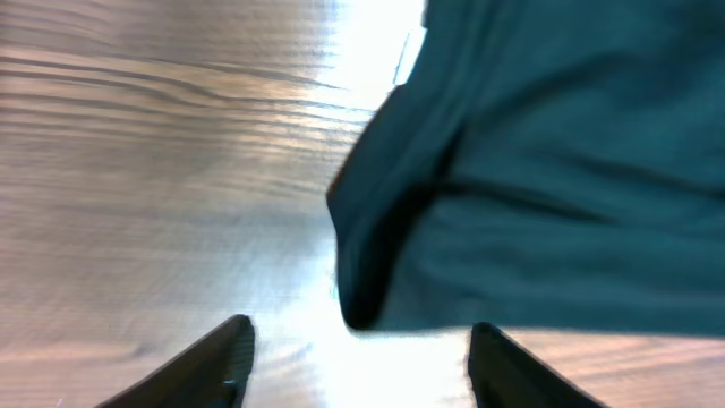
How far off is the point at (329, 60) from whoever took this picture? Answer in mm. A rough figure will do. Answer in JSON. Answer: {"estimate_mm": 173}
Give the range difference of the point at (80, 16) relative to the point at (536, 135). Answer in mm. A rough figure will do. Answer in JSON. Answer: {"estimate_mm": -46}
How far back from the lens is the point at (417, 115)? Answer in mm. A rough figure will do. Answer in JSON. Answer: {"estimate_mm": 188}
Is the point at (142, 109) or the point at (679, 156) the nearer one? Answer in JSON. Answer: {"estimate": "point at (142, 109)"}
